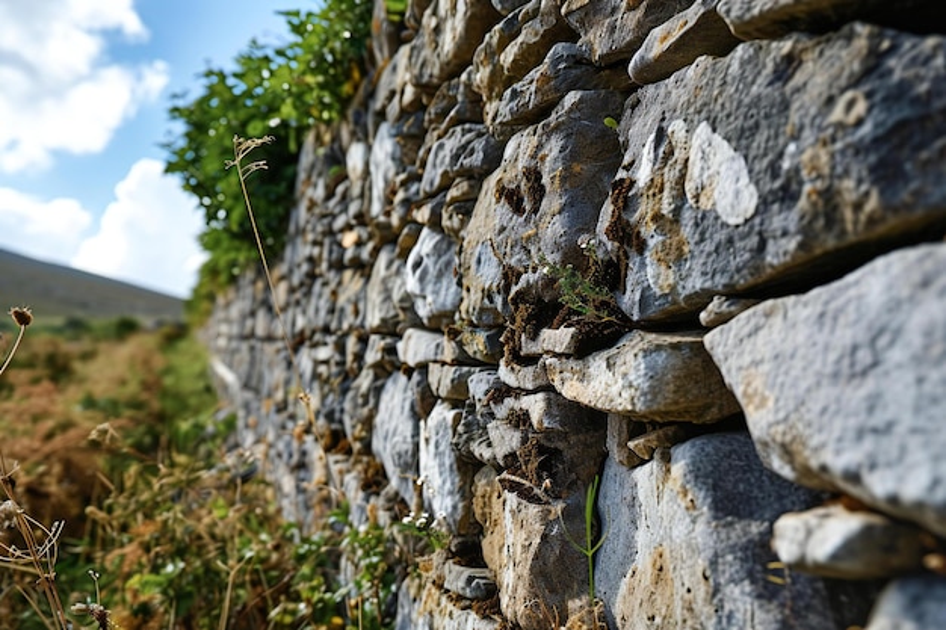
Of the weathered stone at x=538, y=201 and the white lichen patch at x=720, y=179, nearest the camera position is the white lichen patch.
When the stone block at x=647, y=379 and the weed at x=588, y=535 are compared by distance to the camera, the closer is the stone block.
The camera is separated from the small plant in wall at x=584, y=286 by ninety-seven centimetres.
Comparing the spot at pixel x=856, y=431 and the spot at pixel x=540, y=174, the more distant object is the spot at pixel x=540, y=174.
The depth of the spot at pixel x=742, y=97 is seventy-eight centimetres.
